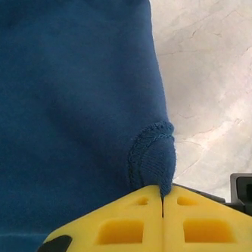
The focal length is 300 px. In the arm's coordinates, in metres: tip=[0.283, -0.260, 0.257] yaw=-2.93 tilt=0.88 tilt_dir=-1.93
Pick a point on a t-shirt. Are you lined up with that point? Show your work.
T-shirt: pixel (37, 59)
Spot straight below the gripper: (27, 179)
Gap right in the picture ≈ -0.009 m (as if seen from straight overhead; perspective puts the point's pixel right of the landing spot)
Gap up in the picture ≈ 0.107 m
Picture right, in the arm's axes = (cos(yaw), sin(yaw)) = (cos(-2.93), sin(-2.93)) = (-0.978, -0.210)
Picture up, in the arm's axes = (-sin(yaw), cos(yaw)) = (0.210, -0.978)
Move = gap right · picture right + gap up · picture up = -0.009 · (-0.978, -0.210) + 0.107 · (0.210, -0.978) = (0.031, -0.103) m
New position = tip + move = (0.283, -0.260) + (0.031, -0.103) = (0.314, -0.363) m
Length of the move = √(0.031² + (-0.103)²) = 0.108 m
Lined up (within 0.02 m)? 0.108 ≥ 0.02, so no
